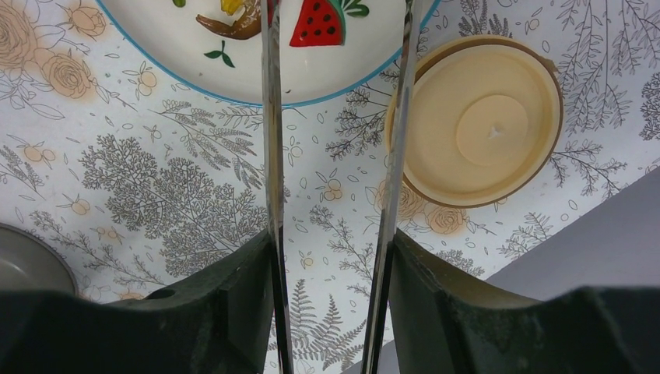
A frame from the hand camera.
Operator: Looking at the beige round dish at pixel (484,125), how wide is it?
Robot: 97 mm
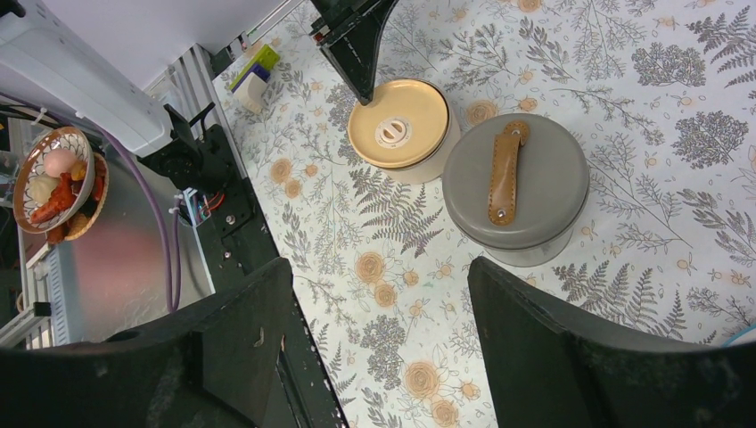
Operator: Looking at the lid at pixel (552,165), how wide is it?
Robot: 103 mm
